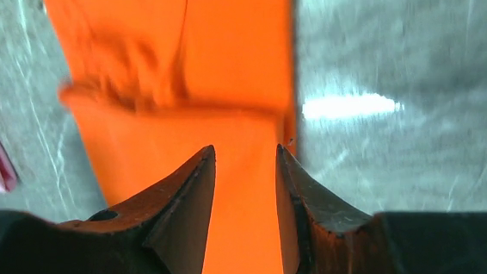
[INFO] forward reach from fingertips to the bright orange-red cloth t-shirt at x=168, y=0 (centimetres): 11
[INFO] lateral correction for the bright orange-red cloth t-shirt: left
